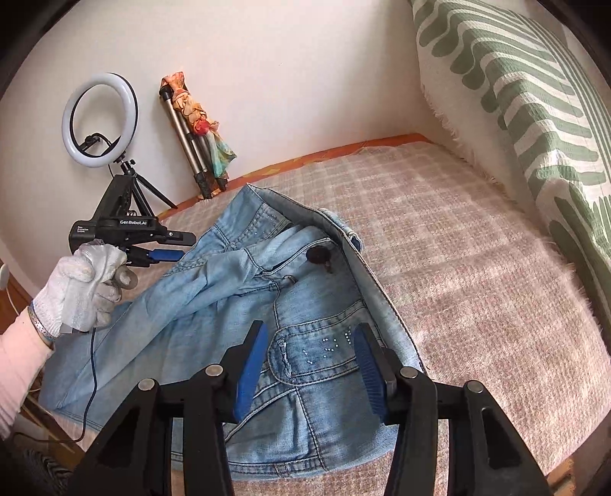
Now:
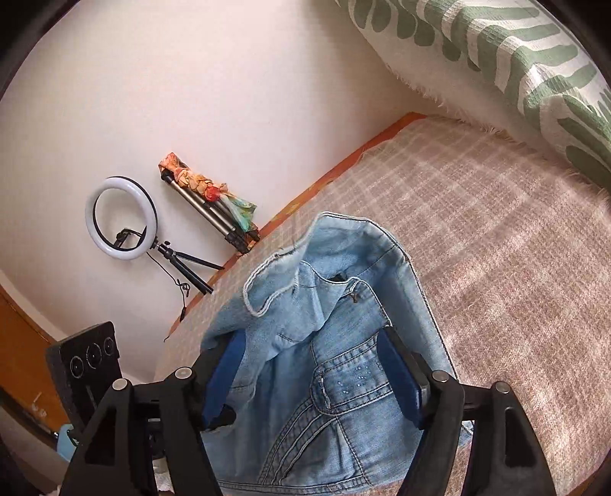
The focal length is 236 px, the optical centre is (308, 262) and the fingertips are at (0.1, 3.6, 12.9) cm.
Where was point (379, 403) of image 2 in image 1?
[344, 378]
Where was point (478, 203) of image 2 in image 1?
[464, 230]
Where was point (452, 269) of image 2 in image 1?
[433, 274]
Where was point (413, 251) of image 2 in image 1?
[396, 247]
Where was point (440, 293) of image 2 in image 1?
[418, 292]
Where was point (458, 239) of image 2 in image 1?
[440, 252]
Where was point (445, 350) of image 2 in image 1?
[413, 344]
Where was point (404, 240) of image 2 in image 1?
[389, 235]
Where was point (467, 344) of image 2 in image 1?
[436, 342]
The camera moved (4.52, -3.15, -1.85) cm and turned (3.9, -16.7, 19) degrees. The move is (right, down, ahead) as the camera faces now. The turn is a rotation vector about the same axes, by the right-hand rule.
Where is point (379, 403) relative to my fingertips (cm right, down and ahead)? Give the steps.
Match in image 1: (344, 378)
Lens distortion: noticeable, but triangulation still works here
With the camera's turn undone = (344, 378) rotated by (-3.9, 16.7, -19) degrees = (468, 381)
Shift in x = 468 − 379 = 89 px
Pixels from centre = 468 − 308 = 160 px
Depth = (focal length × move right − pixels from centre × move ahead) ÷ shift = (236 × 4.52 − 160 × (-1.85)) ÷ 89 = (1066.72 − (-296)) ÷ 89 = 1362.72 ÷ 89 = 15.3 cm
Right of the camera ≈ 5.6 cm
Down from the camera ≈ 10.8 cm
Offset = (right, down, depth) − fingertips = (5.6, 10.8, 15.3) − (0.1, 3.6, 12.9) = (5.5, 7.2, 2.4) cm
Would closing now pinch that exact spot? no
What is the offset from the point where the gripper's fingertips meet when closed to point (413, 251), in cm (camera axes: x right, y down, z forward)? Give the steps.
Match in image 1: (396, 247)
Lens distortion: small
With the camera's turn undone = (396, 247) rotated by (-3.9, 16.7, -19) degrees = (475, 217)
Shift in x = 475 − 413 = 62 px
Pixels from centre = 475 − 308 = 167 px
Depth = (focal length × move right − pixels from centre × move ahead) ÷ shift = (236 × 4.52 − 167 × (-1.85)) ÷ 62 = (1066.72 − (-308.95)) ÷ 62 = 1375.67 ÷ 62 = 22.2 cm
Right of the camera ≈ 10.8 cm
Down from the camera ≈ -1.2 cm
Offset = (right, down, depth) − fingertips = (10.8, -1.2, 22.2) − (0.1, 3.6, 12.9) = (10.7, -4.8, 9.3) cm
Would closing now pinch that exact spot? no
